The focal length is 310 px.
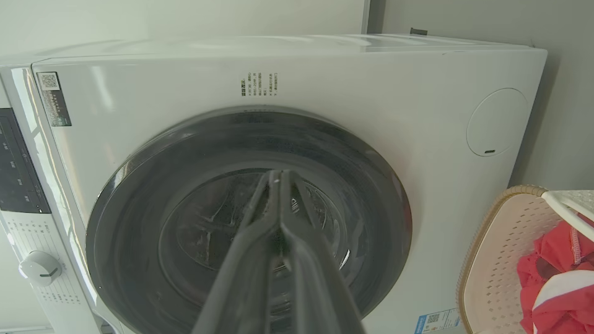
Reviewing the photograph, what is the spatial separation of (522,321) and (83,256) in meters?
0.699

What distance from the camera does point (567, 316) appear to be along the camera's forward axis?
365mm

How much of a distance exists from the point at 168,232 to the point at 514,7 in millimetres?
697

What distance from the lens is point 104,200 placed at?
0.408m

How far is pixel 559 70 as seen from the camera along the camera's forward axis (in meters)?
0.455

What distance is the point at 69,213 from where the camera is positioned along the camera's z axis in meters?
0.458

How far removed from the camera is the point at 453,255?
1.887 feet

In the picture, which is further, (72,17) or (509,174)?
(72,17)

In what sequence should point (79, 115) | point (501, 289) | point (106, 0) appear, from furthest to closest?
point (106, 0), point (501, 289), point (79, 115)

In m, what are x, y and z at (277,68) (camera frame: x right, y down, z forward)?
(-0.025, -0.125, 0.389)

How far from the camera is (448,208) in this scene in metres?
0.524

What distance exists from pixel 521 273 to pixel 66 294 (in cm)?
77.1

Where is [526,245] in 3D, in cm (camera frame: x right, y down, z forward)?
(34.5, 11.9, 45.2)

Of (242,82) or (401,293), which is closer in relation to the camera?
(242,82)

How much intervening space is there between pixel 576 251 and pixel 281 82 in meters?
0.442

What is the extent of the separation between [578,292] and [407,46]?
39.3 centimetres

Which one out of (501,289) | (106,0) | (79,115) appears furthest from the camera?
(106,0)

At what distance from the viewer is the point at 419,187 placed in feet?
1.627

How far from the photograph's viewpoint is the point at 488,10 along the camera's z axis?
583 mm

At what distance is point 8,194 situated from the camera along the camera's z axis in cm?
45.8

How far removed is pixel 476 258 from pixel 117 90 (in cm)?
56.1

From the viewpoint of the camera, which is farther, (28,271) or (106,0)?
(106,0)

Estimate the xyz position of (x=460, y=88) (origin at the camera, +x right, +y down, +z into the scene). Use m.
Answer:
(0.235, -0.113, 0.440)
